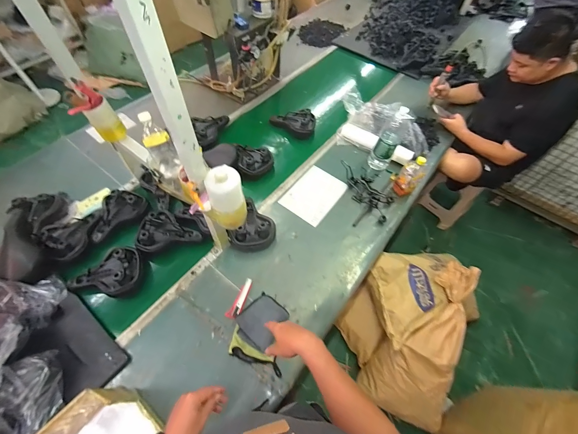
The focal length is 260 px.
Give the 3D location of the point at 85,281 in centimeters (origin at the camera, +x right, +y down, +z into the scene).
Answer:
(-72.3, 22.7, 93.5)

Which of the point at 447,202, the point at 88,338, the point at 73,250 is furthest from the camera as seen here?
the point at 447,202

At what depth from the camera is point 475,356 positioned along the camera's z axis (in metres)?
1.779

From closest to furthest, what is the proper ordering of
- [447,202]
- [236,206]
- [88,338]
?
[236,206] < [88,338] < [447,202]

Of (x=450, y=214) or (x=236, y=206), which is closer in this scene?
(x=236, y=206)

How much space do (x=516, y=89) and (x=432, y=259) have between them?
1.004 meters

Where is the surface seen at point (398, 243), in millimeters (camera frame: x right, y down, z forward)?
(839, 201, 2014)

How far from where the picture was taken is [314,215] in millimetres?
1177

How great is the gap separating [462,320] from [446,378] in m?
0.281

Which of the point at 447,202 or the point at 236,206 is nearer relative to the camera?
the point at 236,206

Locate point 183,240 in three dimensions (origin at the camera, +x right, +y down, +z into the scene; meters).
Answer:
(-0.426, 0.096, 1.060)

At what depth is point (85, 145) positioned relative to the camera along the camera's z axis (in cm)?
139.4

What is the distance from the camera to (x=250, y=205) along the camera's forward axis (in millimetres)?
1147

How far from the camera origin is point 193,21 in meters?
1.264

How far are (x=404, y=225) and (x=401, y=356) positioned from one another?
3.379 ft

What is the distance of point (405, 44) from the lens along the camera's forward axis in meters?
1.815

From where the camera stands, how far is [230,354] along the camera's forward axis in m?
0.871

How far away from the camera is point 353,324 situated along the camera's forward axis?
1.541 meters

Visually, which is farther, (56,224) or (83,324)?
(56,224)

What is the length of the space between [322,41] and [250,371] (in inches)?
86.00

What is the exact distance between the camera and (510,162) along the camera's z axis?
4.643 feet

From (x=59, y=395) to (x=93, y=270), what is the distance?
0.374m

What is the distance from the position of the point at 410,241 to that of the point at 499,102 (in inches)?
39.71
